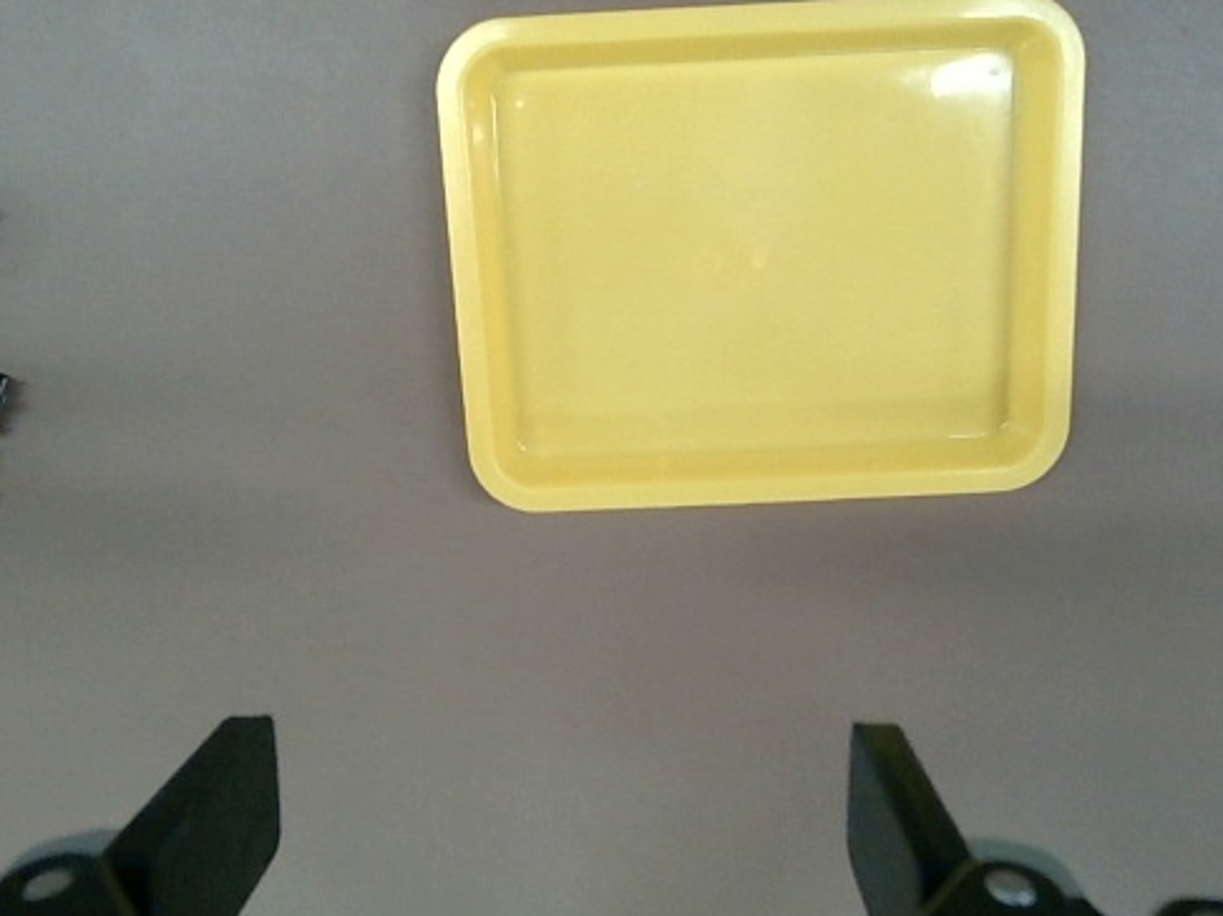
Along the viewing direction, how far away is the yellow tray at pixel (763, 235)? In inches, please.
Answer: ~21.3 in
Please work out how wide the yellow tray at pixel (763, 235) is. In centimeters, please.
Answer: ~33.0 cm
